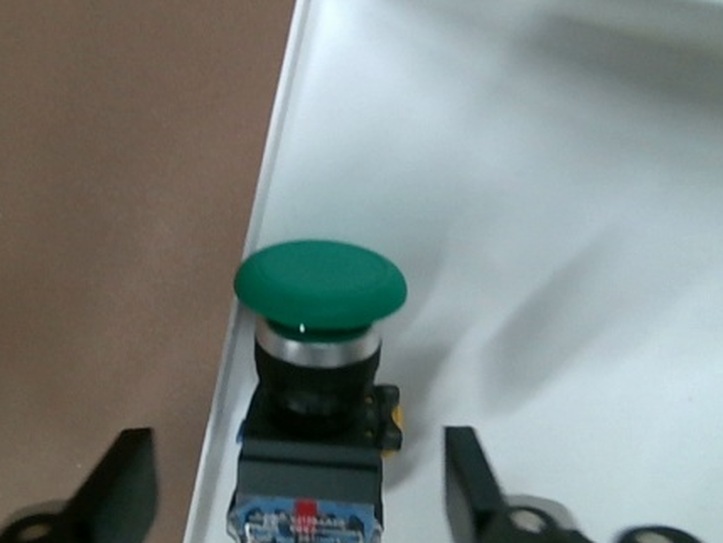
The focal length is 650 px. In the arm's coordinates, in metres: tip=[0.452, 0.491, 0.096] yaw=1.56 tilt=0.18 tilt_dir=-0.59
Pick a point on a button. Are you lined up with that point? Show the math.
Button: pixel (317, 398)
Where the gripper would land: (298, 452)
Error right in the picture: about 0.007 m
Error up in the picture: about 0.024 m
Picture right, in the arm's axes = (cos(yaw), sin(yaw)) = (cos(1.56), sin(1.56)) = (0.011, 1.000)
Picture up, in the arm's axes = (-sin(yaw), cos(yaw)) = (-1.000, 0.011)
Move = error right * picture right + error up * picture up = 0.007 * (0.011, 1.000) + 0.024 * (-1.000, 0.011) = (-0.024, 0.007) m
Target = tip + move = (0.452, 0.491) + (-0.024, 0.007) = (0.428, 0.498) m
Length of the move = sqrt((-0.024)^2 + 0.007^2) = 0.025 m
Lined up (within 0.02 m)? 0.025 >= 0.02, so no
